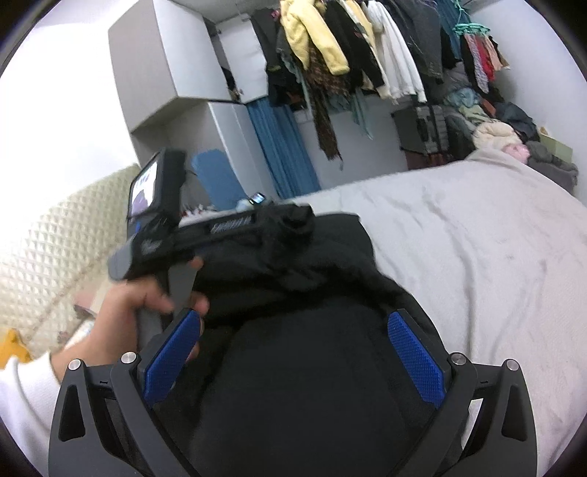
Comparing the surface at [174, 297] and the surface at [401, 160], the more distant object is the surface at [401, 160].
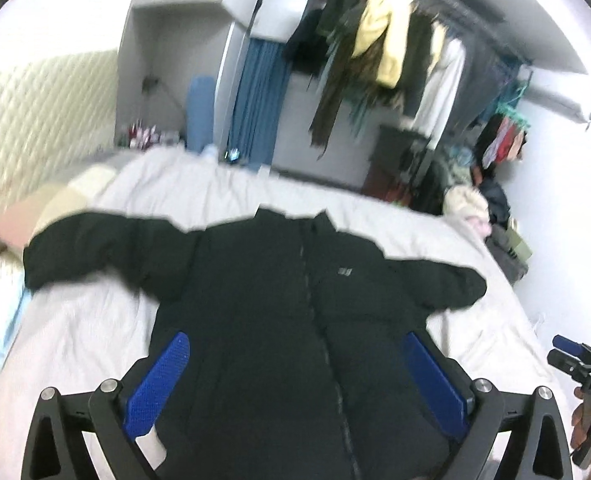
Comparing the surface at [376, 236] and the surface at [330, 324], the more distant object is the surface at [376, 236].
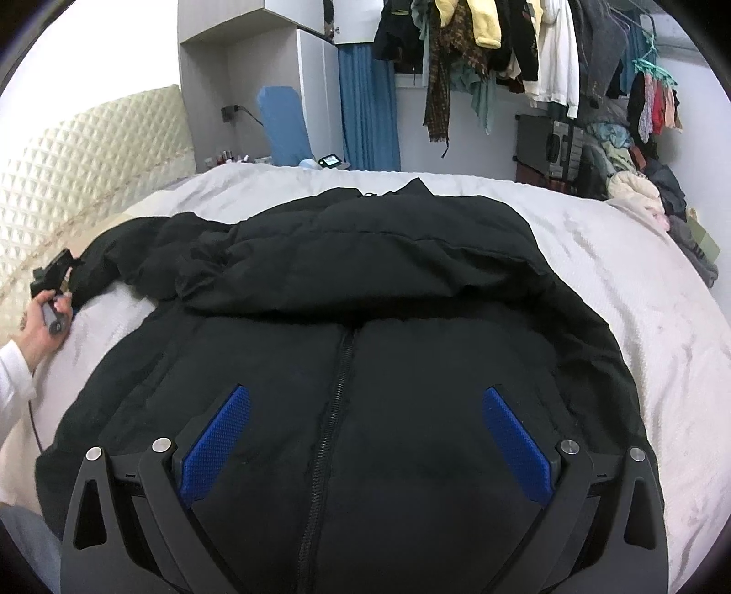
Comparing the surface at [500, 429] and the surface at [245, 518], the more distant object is the surface at [245, 518].
